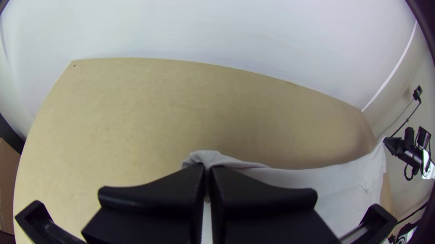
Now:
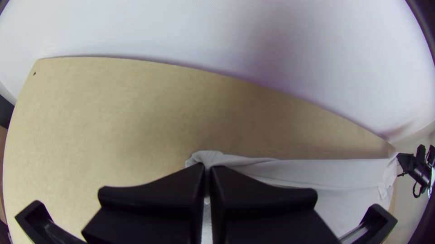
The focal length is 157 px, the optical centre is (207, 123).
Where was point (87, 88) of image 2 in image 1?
[117, 67]
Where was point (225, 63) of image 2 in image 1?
[181, 57]
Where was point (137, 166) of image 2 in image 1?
[144, 87]
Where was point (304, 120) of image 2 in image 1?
[226, 74]
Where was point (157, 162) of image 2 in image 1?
[152, 85]
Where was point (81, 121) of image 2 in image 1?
[115, 77]
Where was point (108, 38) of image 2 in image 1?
[126, 48]
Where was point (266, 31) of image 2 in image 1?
[194, 37]
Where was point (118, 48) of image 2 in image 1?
[130, 53]
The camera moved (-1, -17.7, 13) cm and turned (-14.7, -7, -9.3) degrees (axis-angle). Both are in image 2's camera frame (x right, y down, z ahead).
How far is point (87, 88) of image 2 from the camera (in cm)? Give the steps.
In image 1: (117, 67)
Lens distortion: too large to triangulate
Estimated depth ≈ 12.0 cm
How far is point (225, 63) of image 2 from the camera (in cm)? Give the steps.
In image 1: (181, 57)
Lens distortion: too large to triangulate
Estimated depth ≈ 16.1 cm
